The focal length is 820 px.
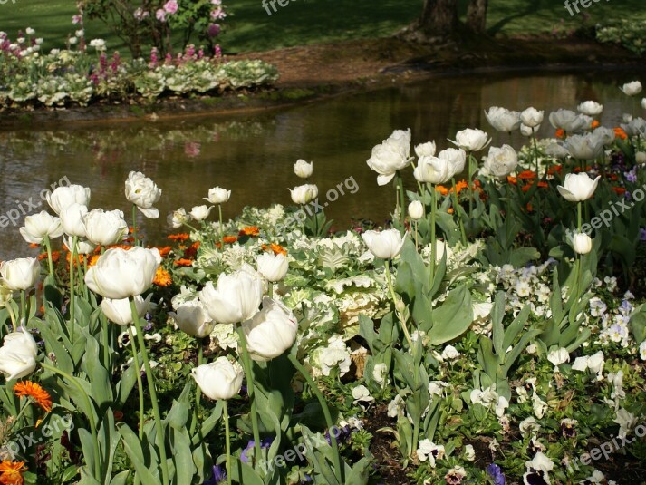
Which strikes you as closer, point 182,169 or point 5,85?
point 182,169

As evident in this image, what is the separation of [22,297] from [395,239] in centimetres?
139

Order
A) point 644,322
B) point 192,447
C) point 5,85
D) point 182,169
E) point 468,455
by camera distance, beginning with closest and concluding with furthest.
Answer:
point 192,447
point 468,455
point 644,322
point 182,169
point 5,85

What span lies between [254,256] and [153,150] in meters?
5.16

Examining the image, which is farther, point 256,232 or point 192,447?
point 256,232

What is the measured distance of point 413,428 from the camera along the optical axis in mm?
3012

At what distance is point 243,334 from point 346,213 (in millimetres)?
4591

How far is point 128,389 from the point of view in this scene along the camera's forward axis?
2.69 m

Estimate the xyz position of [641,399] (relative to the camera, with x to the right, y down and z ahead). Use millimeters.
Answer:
(1283, 632, 3300)

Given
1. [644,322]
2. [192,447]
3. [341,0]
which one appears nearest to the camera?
[192,447]

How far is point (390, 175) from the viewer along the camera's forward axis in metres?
3.47

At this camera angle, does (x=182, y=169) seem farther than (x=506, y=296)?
Yes

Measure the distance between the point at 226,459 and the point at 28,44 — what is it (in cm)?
1632

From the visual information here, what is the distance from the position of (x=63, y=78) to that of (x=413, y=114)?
4551 millimetres

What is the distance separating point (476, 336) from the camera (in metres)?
3.65

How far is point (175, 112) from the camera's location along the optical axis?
10.7 m

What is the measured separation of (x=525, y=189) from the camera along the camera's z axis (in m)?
5.47

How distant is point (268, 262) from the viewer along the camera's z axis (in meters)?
2.54

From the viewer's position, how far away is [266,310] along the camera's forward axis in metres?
2.05

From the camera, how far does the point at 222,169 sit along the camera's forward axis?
26.3ft

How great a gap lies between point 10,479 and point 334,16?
18517mm

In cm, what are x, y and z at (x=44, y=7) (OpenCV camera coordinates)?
(-761, -642, 2256)

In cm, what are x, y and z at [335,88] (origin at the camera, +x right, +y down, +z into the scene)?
(19, -236, 1259)
